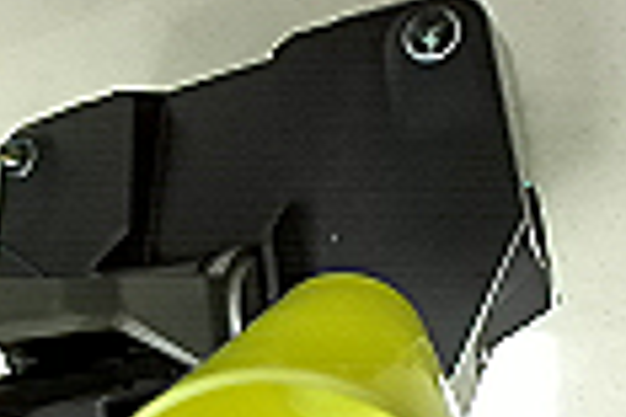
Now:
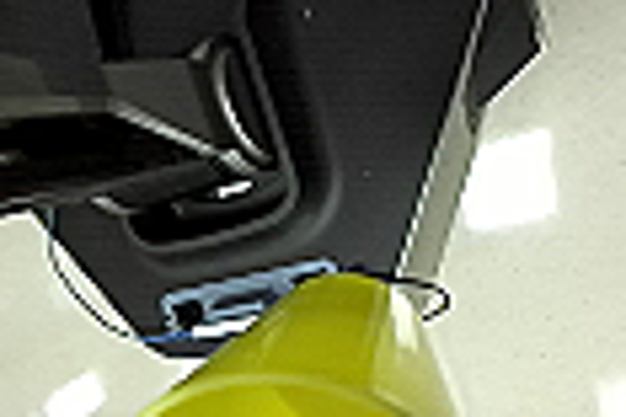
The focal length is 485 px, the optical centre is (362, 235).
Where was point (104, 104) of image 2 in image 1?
[109, 318]
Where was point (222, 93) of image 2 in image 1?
[233, 307]
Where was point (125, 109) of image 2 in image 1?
[128, 323]
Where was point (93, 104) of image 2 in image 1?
[99, 317]
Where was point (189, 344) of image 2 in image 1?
out of view
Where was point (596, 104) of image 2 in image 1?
[603, 353]
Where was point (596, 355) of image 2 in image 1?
out of view
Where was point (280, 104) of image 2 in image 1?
hidden
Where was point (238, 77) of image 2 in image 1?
[253, 290]
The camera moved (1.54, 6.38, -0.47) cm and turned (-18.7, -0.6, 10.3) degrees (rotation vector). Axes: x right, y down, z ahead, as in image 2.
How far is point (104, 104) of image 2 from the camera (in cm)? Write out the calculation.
Same point in image 1: (109, 318)
Lens distortion: small
With the camera's turn undone = (109, 318) rotated by (18.7, 0.6, -10.3) degrees = (124, 202)
Shift in y = 202 - 104 = 98 px
Pixels from centre = 202 - 235 = -33 px
Depth = (focal length * move down - pixels from centre * move ahead) / shift = (485 * 6.38 - (-33) * (-0.47)) / 98 = (3094.3 - 15.51) / 98 = 3078.79 / 98 = 31.4 cm
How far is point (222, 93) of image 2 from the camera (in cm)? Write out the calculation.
Same point in image 1: (233, 307)
Lens distortion: small
With the camera's turn undone = (233, 307) rotated by (18.7, 0.6, -10.3) degrees = (239, 170)
Shift in y = 170 - 93 = 77 px
Pixels from centre = 170 - 235 = -65 px
Depth = (focal length * move down - pixels from centre * move ahead) / shift = (485 * 6.38 - (-65) * (-0.47)) / 77 = (3094.3 - 30.55) / 77 = 3063.75 / 77 = 39.8 cm
